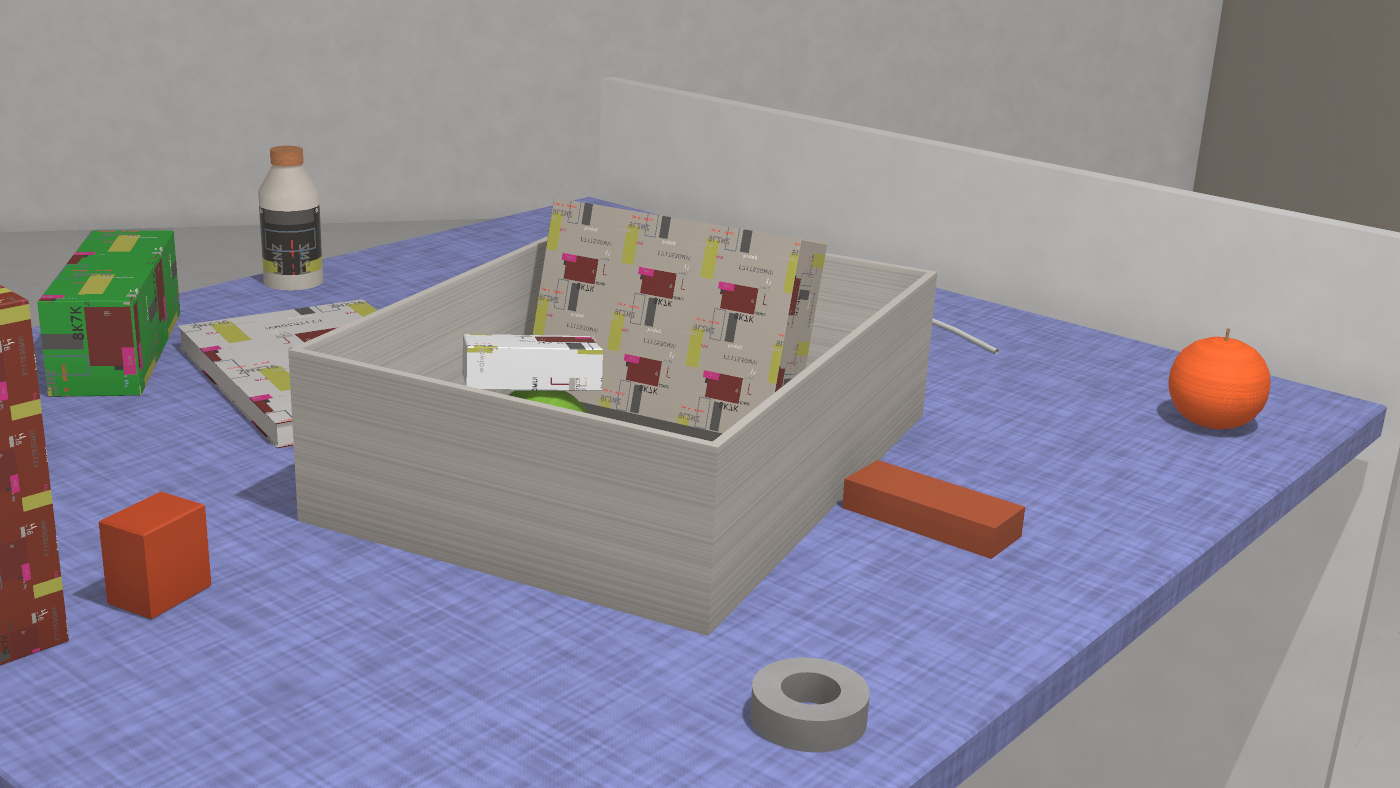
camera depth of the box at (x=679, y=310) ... 116.5 centimetres
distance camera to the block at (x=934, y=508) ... 104.3 centimetres
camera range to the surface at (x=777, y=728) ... 81.4 centimetres
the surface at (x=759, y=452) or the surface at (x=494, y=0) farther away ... The surface at (x=494, y=0)
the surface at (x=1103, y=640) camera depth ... 94.9 centimetres
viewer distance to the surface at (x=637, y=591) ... 93.1 centimetres
